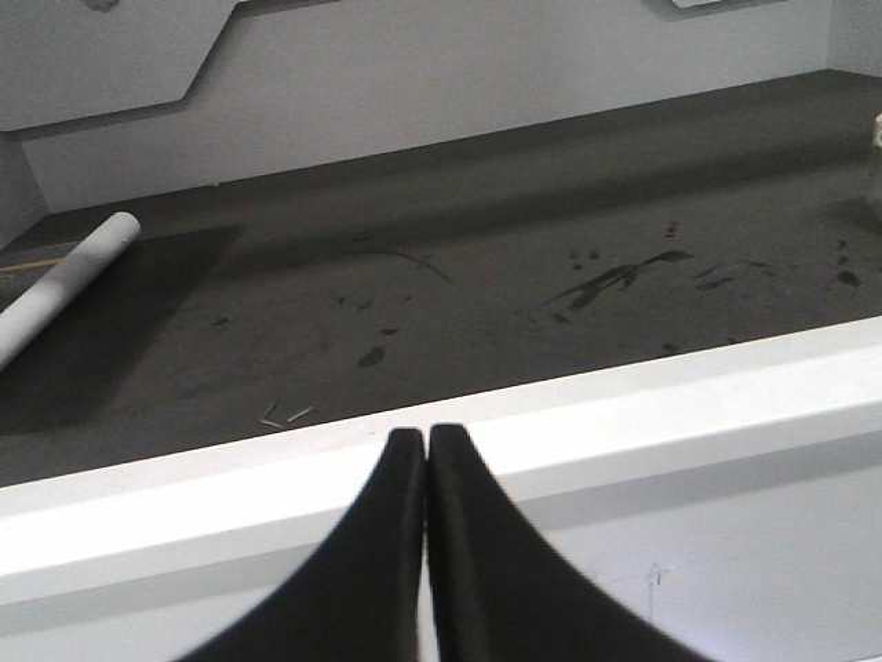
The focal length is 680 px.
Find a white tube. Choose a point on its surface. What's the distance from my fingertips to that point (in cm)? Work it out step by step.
Where the fingertips would meet: pixel (426, 471), depth ~ 12.0 cm
White tube: pixel (35, 309), depth ~ 59.7 cm
Forward = object depth - fingertip depth = 59.7 - 12.0 = 47.7 cm
Right of the fingertips ~ -34.1 cm
Down from the fingertips ~ -2.4 cm
Total distance = sqrt(forward**2 + right**2 + down**2) = sqrt(47.7**2 + (-34.1)**2 + (-2.4)**2) = 58.7 cm
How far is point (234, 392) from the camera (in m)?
0.46
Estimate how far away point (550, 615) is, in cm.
6.4
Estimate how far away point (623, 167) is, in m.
0.78
